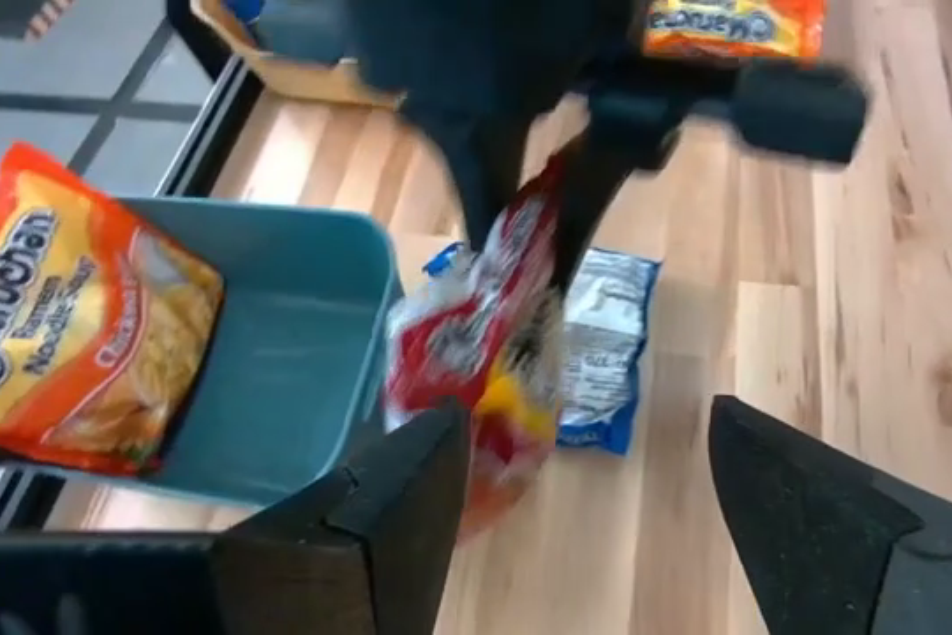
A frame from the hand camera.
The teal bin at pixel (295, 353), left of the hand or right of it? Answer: left
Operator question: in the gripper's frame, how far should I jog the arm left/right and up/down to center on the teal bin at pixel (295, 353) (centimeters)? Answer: 16 centimeters to the left, 8 centimeters down
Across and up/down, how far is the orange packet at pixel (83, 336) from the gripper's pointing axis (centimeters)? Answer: 24 centimeters to the left, 5 centimeters down
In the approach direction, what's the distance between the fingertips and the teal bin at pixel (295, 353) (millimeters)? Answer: about 214 millimeters
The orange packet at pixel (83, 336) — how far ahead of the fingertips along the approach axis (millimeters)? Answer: about 162 millimeters
